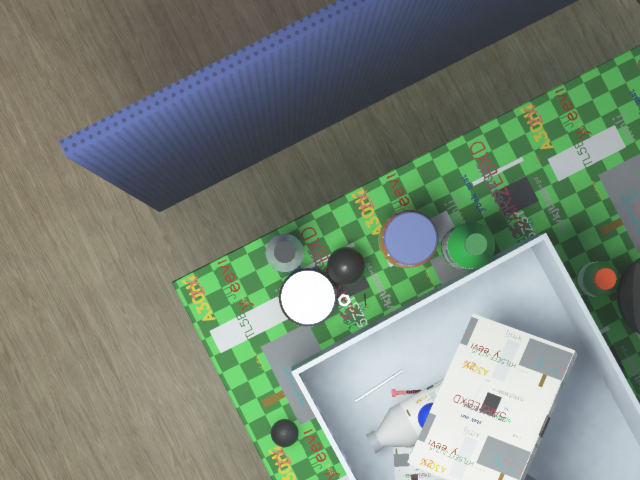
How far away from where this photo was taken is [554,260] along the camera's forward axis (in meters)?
2.543

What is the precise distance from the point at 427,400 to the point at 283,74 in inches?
21.69

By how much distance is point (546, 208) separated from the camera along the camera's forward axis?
2708 mm

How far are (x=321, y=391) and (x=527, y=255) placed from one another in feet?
1.190

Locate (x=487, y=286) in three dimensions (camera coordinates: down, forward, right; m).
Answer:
(0.068, 2.701, 0.246)

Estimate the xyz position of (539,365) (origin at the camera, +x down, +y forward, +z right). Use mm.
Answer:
(174, 2544, 304)

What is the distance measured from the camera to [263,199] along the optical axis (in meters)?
3.619

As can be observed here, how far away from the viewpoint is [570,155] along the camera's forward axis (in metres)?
2.711

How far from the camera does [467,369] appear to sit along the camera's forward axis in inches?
101.37

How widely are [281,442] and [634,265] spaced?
574 mm

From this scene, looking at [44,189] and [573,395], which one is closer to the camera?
[573,395]

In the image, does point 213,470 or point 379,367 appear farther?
point 213,470

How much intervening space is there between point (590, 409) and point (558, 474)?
0.349 ft

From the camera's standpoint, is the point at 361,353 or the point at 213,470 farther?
the point at 213,470

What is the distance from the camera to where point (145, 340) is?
3.608m

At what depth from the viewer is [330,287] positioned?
2.665 metres

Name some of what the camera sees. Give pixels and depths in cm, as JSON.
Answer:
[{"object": "bottle", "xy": [597, 279], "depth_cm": 259.8}]

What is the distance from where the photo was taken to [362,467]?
2.690 meters
